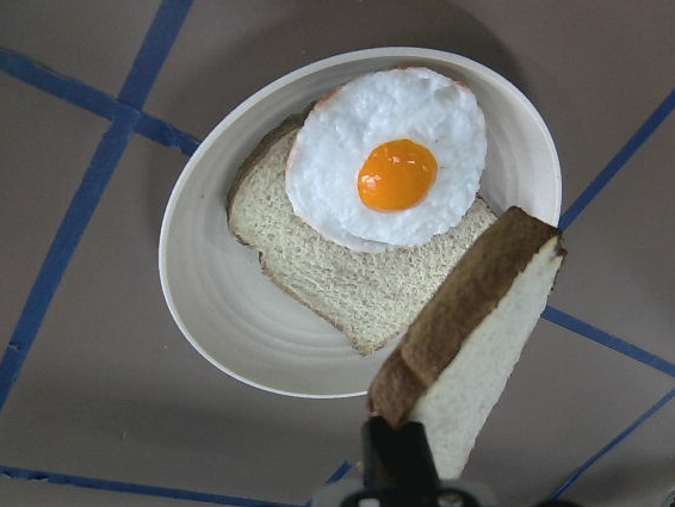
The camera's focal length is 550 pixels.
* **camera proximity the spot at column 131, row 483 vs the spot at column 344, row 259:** spot at column 344, row 259
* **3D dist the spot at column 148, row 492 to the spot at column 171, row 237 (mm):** 220
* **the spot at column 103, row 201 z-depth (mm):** 249
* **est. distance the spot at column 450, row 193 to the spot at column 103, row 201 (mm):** 155
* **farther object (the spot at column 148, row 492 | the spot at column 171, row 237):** spot at column 148, row 492
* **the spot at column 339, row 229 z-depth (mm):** 254
